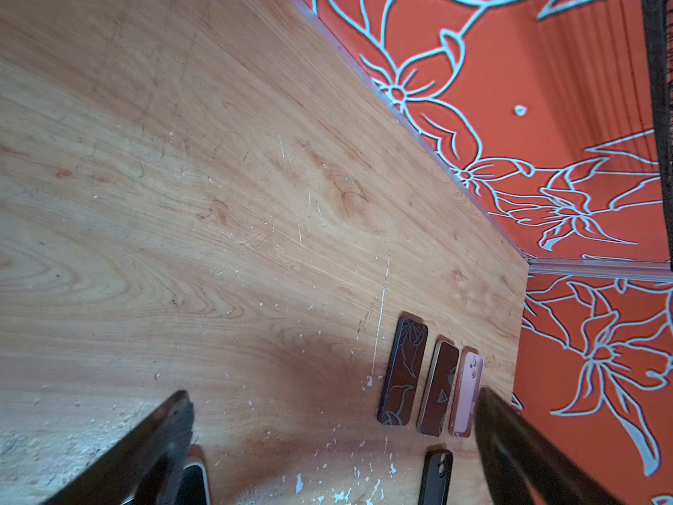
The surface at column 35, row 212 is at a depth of 0.191m.
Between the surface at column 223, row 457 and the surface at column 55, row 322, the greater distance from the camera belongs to the surface at column 223, row 457.
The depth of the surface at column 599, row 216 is 0.583m.
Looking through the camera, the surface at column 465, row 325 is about 0.582m away.
